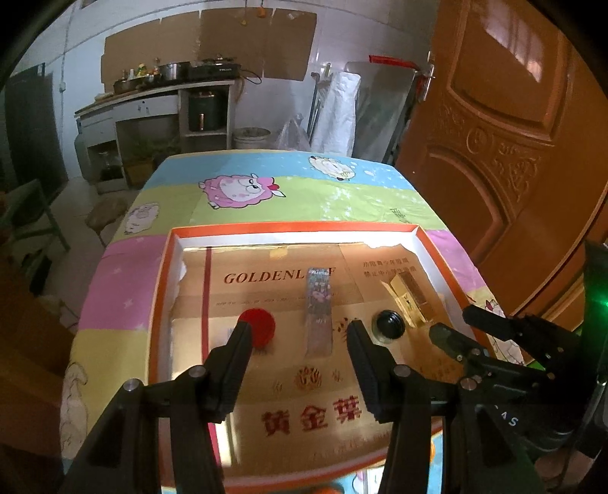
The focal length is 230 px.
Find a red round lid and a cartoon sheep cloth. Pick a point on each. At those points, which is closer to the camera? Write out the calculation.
Red round lid: at (260, 319), depth ≈ 17.9 cm
Cartoon sheep cloth: at (237, 191), depth ≈ 32.8 cm
Compare the depths: 17.9 < 32.8
Answer: red round lid
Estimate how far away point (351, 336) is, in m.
0.109
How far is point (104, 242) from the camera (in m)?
0.978
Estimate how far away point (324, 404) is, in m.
0.154
